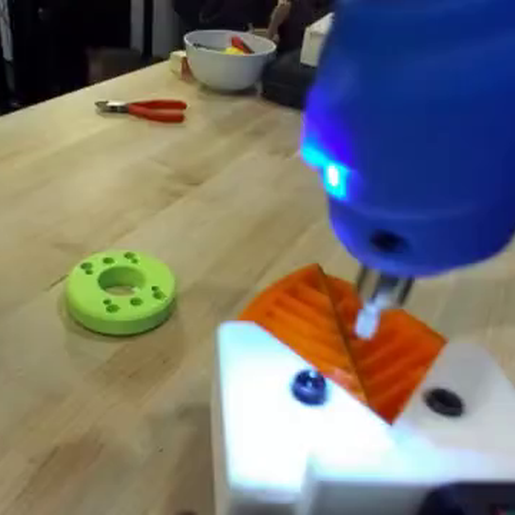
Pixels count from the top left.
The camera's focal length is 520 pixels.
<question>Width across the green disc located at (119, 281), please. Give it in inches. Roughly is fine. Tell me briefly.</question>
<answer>The real width of the green disc located at (119, 281) is roughly 3 inches.</answer>
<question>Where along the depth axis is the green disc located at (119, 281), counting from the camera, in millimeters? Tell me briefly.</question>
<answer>The green disc located at (119, 281) has a depth from the camera of 433 millimeters.</answer>
